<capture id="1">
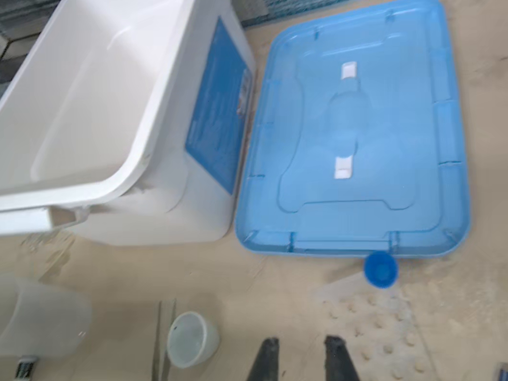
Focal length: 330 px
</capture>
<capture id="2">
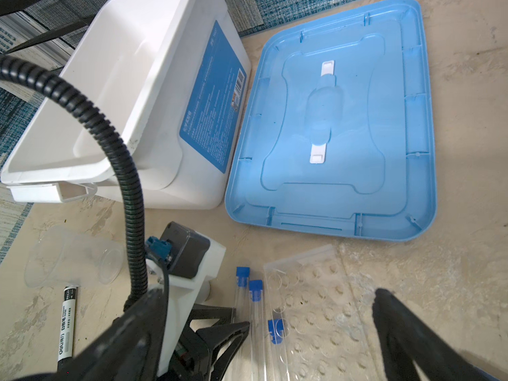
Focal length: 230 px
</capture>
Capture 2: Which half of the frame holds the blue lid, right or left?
right
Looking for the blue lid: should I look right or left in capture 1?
right
